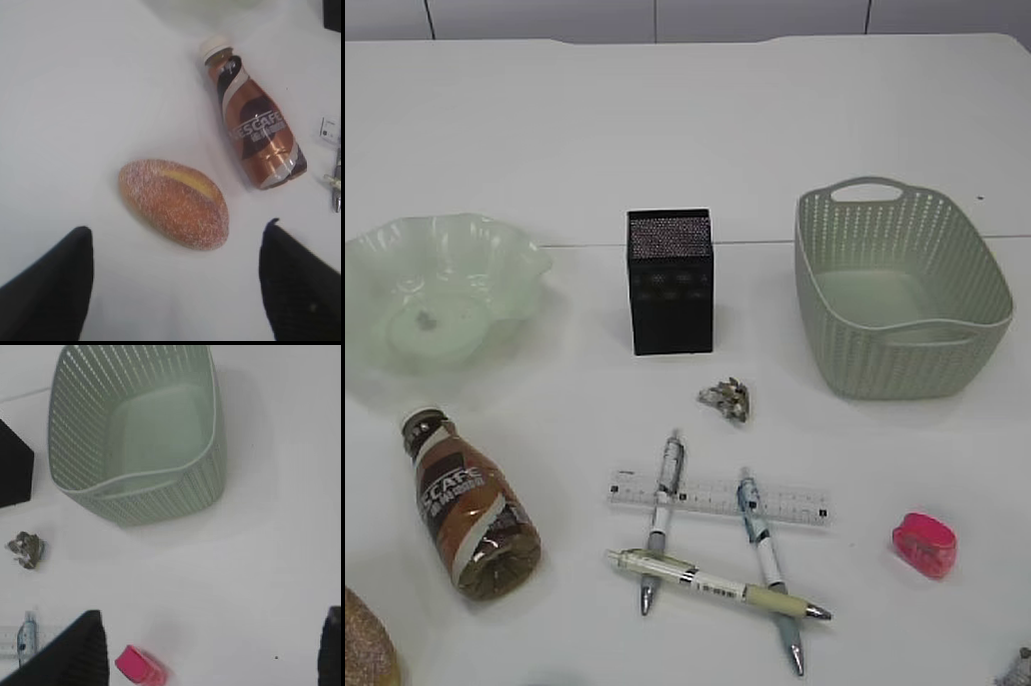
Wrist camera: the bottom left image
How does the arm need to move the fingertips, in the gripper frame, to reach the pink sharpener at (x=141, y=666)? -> Left: 0.050 metres, then down: 0.164 metres, then forward: 0.168 metres
